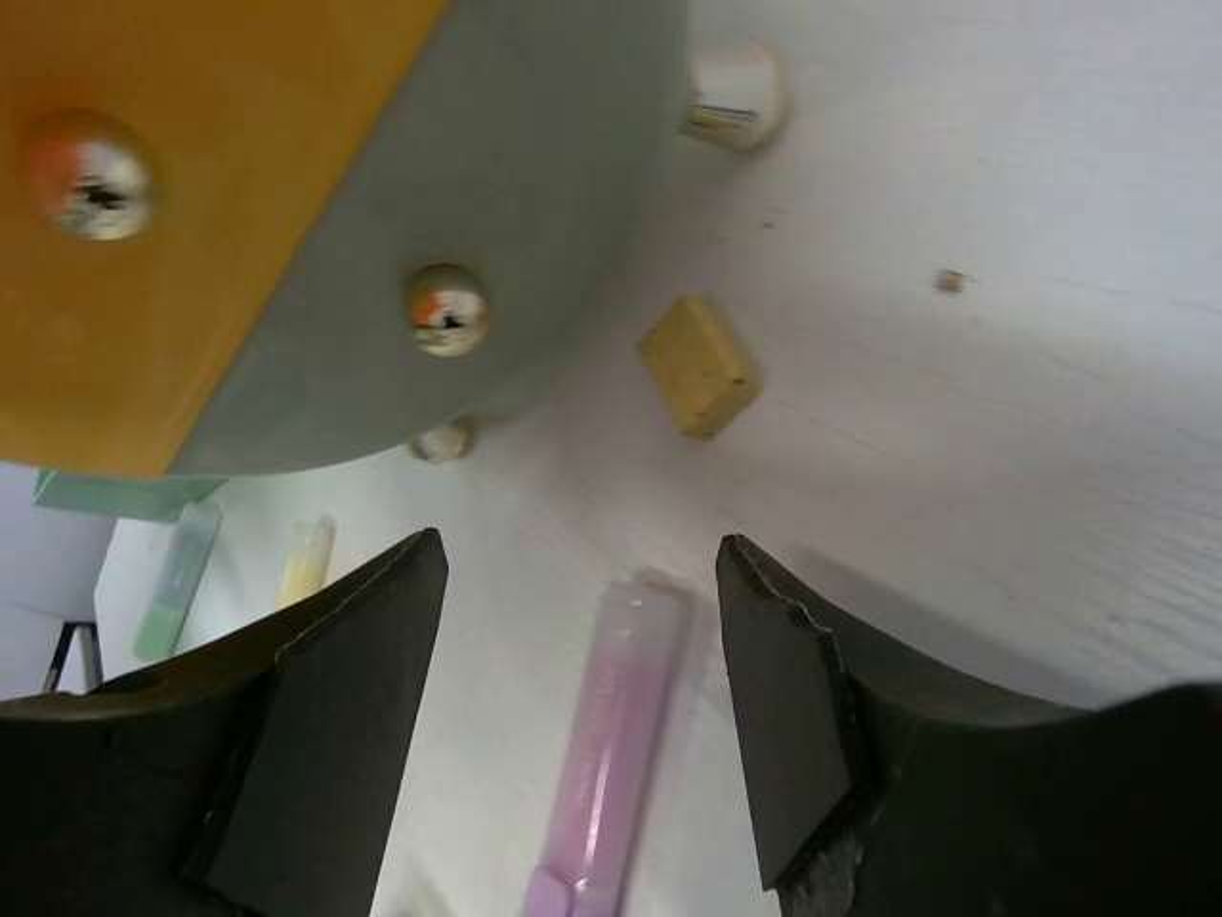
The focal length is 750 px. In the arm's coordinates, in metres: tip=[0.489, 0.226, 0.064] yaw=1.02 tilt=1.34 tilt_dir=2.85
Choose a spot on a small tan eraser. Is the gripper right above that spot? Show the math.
Small tan eraser: pixel (707, 377)
Where the gripper would land: (727, 585)
Error right in the picture ≈ 0.006 m (as if seen from straight overhead; perspective puts the point's pixel left of the landing spot)
Error up in the picture ≈ 0.048 m
Picture right, in the arm's axes = (cos(yaw), sin(yaw)) = (cos(1.02), sin(1.02)) = (0.523, 0.852)
Picture up, in the arm's axes = (-sin(yaw), cos(yaw)) = (-0.852, 0.523)
Move = error right × picture right + error up × picture up = 0.006 × (0.523, 0.852) + 0.048 × (-0.852, 0.523) = (-0.038, 0.030) m
New position = tip + move = (0.489, 0.226) + (-0.038, 0.030) = (0.451, 0.256) m
Distance to move = √((-0.038)² + 0.030²) = 0.048 m
Lined up (within 0.02 m)? 0.048 ≥ 0.02, so no
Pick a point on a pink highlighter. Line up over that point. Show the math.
Pink highlighter: pixel (642, 619)
Where the gripper would land: (727, 585)
Error right in the picture ≈ -0.023 m
Error up in the picture ≈ -0.007 m
Picture right, in the arm's axes = (cos(yaw), sin(yaw)) = (cos(1.02), sin(1.02)) = (0.523, 0.852)
Picture up, in the arm's axes = (-sin(yaw), cos(yaw)) = (-0.852, 0.523)
Move = error right × picture right + error up × picture up = -0.023 × (0.523, 0.852) + (-0.007) × (-0.852, 0.523) = (-0.006, -0.023) m
New position = tip + move = (0.489, 0.226) + (-0.006, -0.023) = (0.483, 0.203) m
Distance to move = √((-0.006)² + (-0.023)²) = 0.024 m
Lined up to begin with (within 0.02 m)? 0.024 ≥ 0.02, so no
